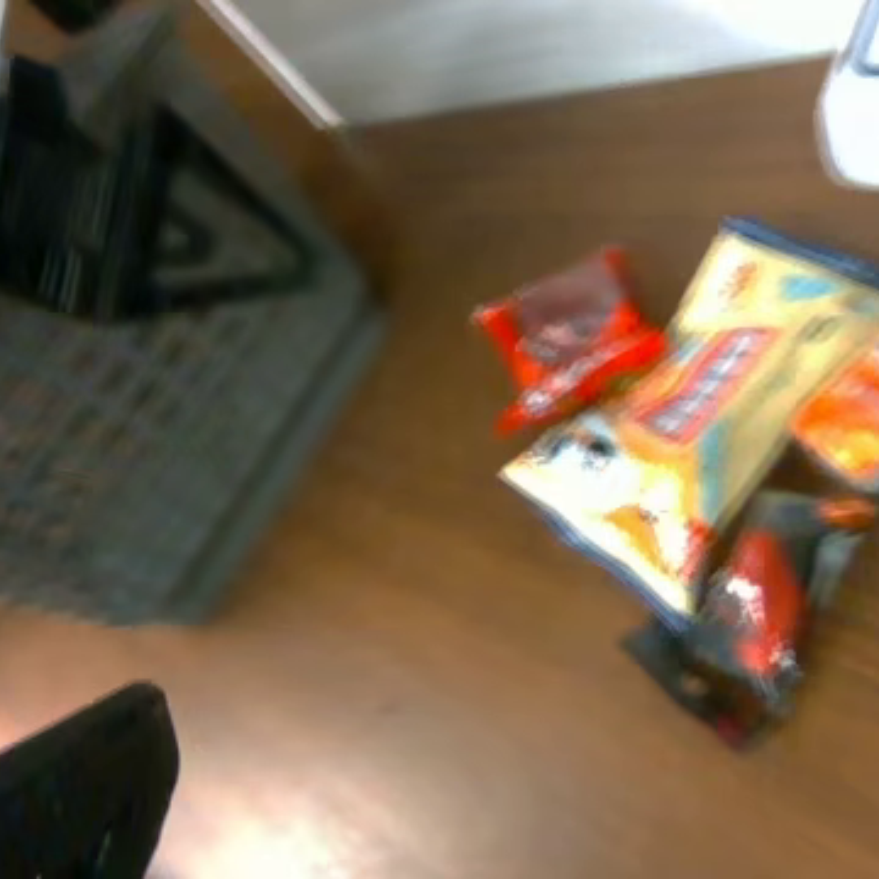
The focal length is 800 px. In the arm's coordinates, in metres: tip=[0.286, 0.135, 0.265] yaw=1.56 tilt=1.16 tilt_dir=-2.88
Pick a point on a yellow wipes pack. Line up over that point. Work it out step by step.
Yellow wipes pack: pixel (645, 472)
Where the gripper would land: right of the picture
Offset right in the picture ≈ -0.084 m
Offset up in the picture ≈ 0.200 m
Picture right, in the arm's axes = (cos(yaw), sin(yaw)) = (cos(1.56), sin(1.56)) = (0.011, 1.000)
Picture up, in the arm's axes = (-sin(yaw), cos(yaw)) = (-1.000, 0.011)
Move = offset right × picture right + offset up × picture up = -0.084 × (0.011, 1.000) + 0.200 × (-1.000, 0.011) = (-0.201, -0.082) m
Goal = tip + move = (0.286, 0.135) + (-0.201, -0.082) = (0.085, 0.053) m
Distance to move = √((-0.201)² + (-0.082)²) = 0.217 m
Lined up already (within 0.02 m)? 0.217 ≥ 0.02, so no
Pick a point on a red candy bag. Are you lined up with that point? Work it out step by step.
Red candy bag: pixel (575, 340)
Where the gripper would land: right of the picture
Offset right in the picture ≈ -0.135 m
Offset up in the picture ≈ 0.334 m
Picture right, in the arm's axes = (cos(yaw), sin(yaw)) = (cos(1.56), sin(1.56)) = (0.011, 1.000)
Picture up, in the arm's axes = (-sin(yaw), cos(yaw)) = (-1.000, 0.011)
Move = offset right × picture right + offset up × picture up = -0.135 × (0.011, 1.000) + 0.334 × (-1.000, 0.011) = (-0.335, -0.131) m
Goal = tip + move = (0.286, 0.135) + (-0.335, -0.131) = (-0.049, 0.004) m
Distance to move = √((-0.335)² + (-0.131)²) = 0.360 m
Lined up (within 0.02 m)? 0.360 ≥ 0.02, so no
